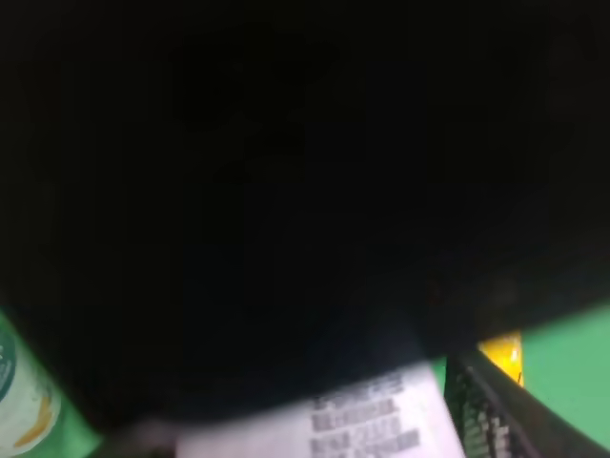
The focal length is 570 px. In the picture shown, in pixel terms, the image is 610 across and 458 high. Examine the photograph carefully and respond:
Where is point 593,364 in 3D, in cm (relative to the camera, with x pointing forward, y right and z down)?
(39.2, 19.6, 8.8)

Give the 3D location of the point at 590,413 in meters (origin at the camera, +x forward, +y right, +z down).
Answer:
(0.374, 0.185, 0.116)

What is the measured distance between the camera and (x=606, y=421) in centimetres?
37.4

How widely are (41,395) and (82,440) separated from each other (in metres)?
0.05

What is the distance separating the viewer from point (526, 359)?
0.38 metres

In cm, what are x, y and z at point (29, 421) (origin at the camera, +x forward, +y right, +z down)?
(25.9, -12.2, 8.4)

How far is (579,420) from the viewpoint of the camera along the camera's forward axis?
1.214 feet

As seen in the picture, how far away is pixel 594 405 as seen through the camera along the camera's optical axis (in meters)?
0.38

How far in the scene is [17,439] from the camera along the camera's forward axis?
26.2cm

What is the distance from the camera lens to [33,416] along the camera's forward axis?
263 millimetres

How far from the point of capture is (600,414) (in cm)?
37.5

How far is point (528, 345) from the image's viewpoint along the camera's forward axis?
387 mm

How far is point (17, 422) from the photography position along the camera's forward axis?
0.812 feet
